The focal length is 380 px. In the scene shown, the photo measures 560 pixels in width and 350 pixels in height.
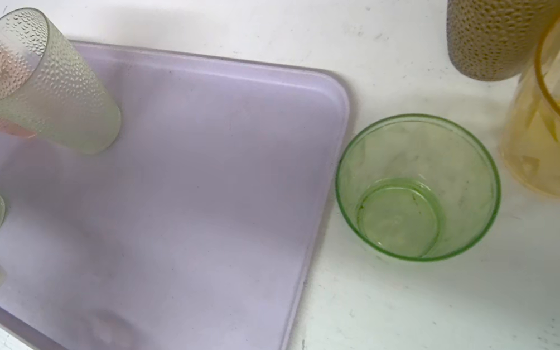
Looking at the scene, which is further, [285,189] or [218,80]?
[218,80]

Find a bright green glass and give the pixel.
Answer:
(419, 186)

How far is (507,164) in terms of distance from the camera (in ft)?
0.891

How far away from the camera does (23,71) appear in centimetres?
29.4

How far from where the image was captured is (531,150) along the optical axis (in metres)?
0.232

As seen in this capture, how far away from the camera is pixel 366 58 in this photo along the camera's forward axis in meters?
0.324

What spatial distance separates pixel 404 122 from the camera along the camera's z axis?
8.67 inches

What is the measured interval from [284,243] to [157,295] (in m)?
0.107

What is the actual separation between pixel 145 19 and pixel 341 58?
8.39 inches

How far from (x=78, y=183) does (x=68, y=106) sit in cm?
8.8

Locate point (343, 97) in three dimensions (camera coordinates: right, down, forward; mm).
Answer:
(45, -55, 304)

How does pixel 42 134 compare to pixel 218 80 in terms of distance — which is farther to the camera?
pixel 218 80

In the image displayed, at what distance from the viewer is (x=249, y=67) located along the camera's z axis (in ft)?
1.074

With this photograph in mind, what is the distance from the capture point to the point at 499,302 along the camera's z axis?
254 millimetres

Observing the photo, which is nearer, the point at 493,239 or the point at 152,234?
the point at 493,239

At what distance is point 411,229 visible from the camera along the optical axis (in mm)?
273

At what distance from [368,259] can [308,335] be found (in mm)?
63

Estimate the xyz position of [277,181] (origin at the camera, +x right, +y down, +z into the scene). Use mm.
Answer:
(-5, 5, 299)
